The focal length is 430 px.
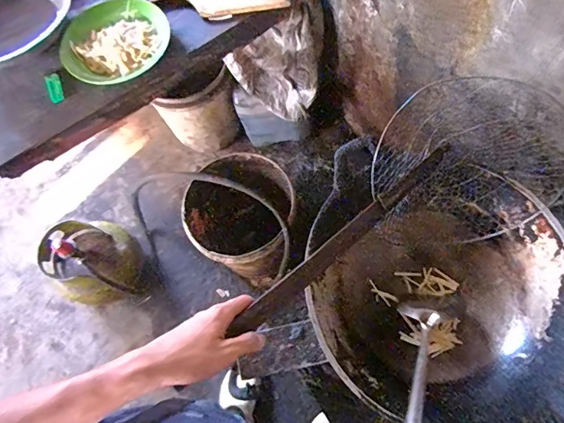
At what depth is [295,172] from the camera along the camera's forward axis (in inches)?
68.26

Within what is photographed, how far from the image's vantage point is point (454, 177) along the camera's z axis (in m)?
0.74

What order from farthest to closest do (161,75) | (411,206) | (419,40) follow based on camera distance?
1. (419,40)
2. (161,75)
3. (411,206)

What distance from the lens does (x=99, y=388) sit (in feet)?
1.29

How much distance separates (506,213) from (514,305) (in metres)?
0.16

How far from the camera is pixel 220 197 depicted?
1241 millimetres

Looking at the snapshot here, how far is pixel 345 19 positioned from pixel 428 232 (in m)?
0.84

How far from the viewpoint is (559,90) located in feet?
2.48

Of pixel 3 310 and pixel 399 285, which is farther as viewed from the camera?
pixel 3 310

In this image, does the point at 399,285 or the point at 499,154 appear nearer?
the point at 399,285

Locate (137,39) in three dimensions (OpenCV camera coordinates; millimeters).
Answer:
(-302, -361, 915)

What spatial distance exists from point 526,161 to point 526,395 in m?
0.48

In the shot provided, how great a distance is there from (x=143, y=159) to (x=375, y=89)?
3.192ft

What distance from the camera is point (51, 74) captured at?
3.054 ft

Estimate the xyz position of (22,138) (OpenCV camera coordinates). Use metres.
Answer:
(-0.521, -0.148, 0.894)

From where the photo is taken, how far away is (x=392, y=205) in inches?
30.01

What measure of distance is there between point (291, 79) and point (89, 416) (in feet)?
3.73

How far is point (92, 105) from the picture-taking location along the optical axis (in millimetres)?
893

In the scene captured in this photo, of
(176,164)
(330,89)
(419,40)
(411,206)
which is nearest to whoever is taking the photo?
(411,206)

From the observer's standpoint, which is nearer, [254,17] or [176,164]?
[254,17]

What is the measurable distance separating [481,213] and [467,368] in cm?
27.3

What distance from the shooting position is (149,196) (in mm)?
1728

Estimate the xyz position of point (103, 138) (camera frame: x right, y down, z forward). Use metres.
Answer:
(-0.751, -0.311, 1.857)
